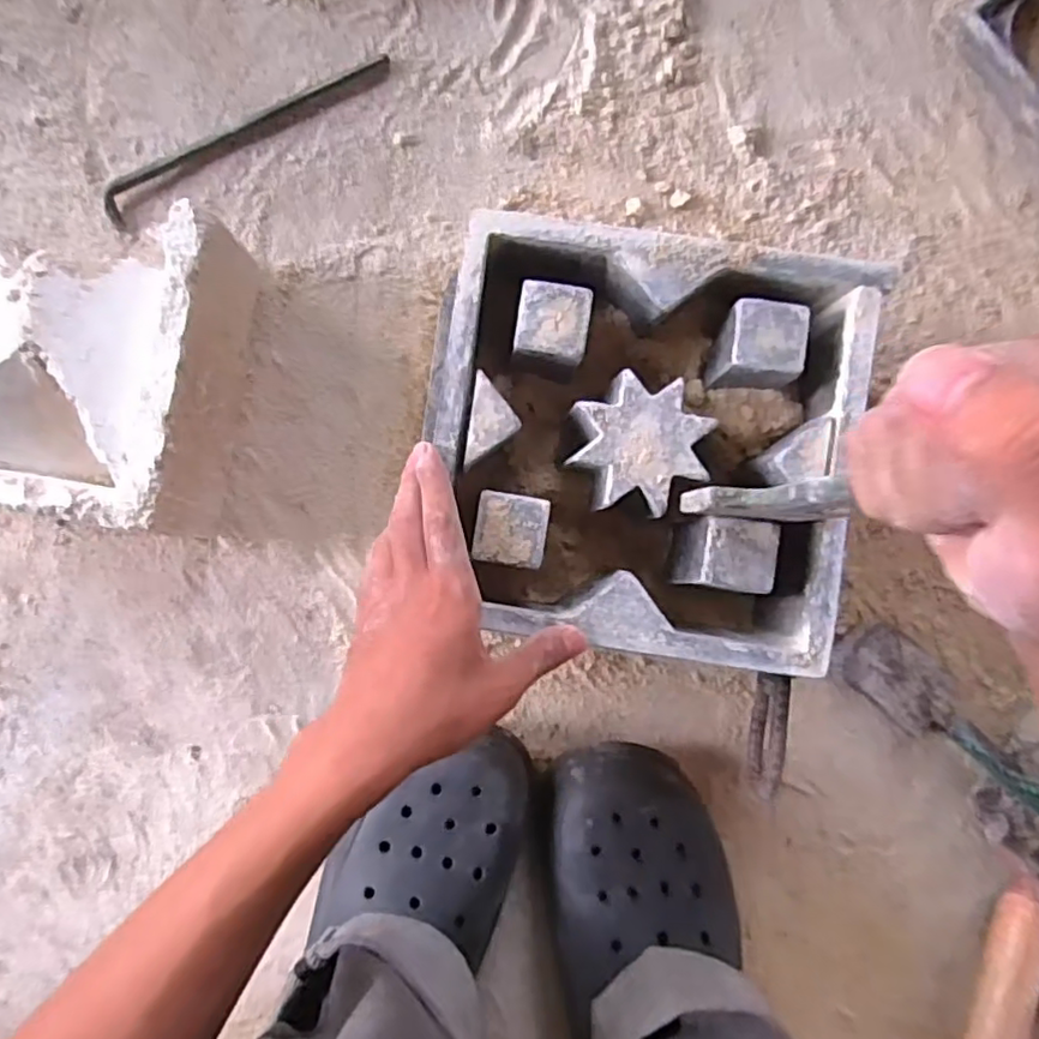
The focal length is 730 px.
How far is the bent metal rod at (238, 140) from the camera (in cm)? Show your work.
Edge pixels: (105, 214), (383, 54)
Real span ~ 22.9 cm
Span in pixels = sqrt((383 - 105)**2 + (214 - 54)**2) = 321 px
Distance = focal length * real span / span in pixels = 730 * 22.9 / 321 = 52.1 cm
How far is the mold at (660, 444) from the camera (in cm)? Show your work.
Edge pixels: (424, 437), (850, 506)
Real span ~ 25.7 cm
Span in pixels = sqrt((850 - 424)**2 + (506 - 437)**2) = 432 px
Distance = focal length * real span / span in pixels = 730 * 25.7 / 432 = 43.4 cm
